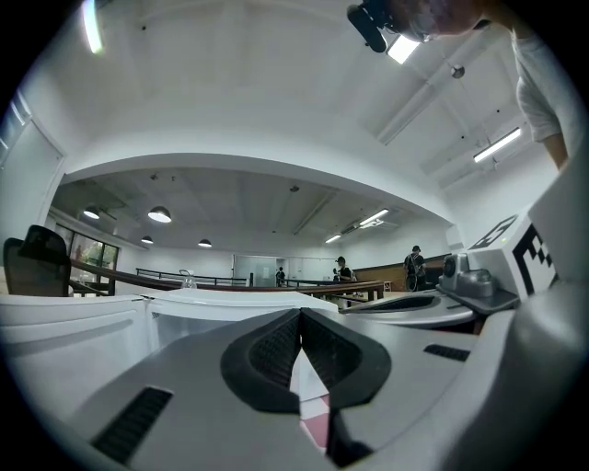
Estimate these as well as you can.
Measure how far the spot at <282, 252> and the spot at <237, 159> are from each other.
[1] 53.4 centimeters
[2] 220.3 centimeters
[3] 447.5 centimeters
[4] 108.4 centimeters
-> 3
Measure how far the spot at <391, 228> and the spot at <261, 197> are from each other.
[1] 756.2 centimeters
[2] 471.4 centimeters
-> 2
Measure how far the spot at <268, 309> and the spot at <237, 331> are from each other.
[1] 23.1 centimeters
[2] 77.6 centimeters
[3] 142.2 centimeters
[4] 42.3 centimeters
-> 1
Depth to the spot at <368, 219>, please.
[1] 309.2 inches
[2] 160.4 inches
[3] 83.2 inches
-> 2
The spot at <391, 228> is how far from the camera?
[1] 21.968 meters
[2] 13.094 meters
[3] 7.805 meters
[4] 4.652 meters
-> 4
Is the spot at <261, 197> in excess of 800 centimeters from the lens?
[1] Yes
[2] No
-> 2
